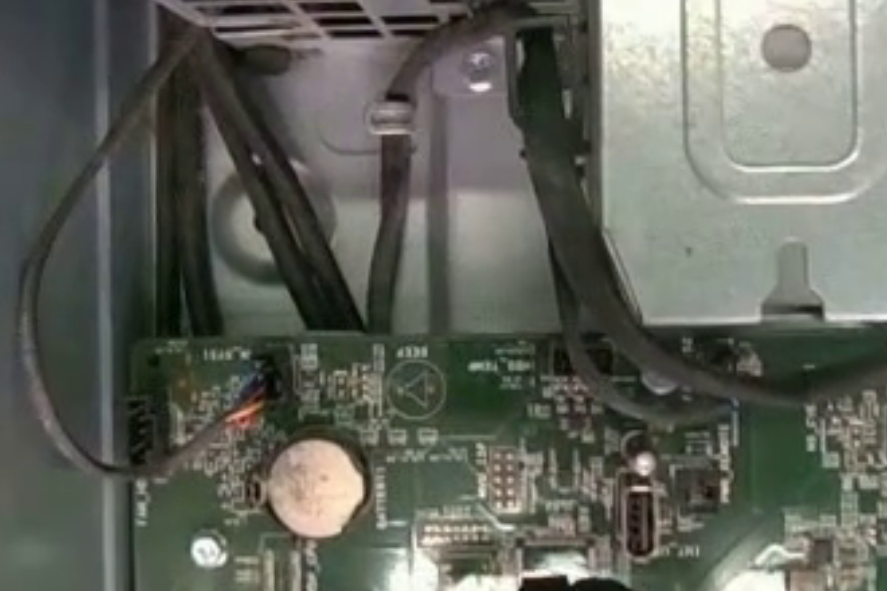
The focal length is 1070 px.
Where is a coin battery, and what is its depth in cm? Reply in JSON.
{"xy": [315, 487], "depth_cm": 21.5}
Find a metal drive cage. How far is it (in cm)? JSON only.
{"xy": [783, 20], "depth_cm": 13.8}
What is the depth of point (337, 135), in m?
0.24
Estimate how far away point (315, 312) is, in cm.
23.1
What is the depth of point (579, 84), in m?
0.15
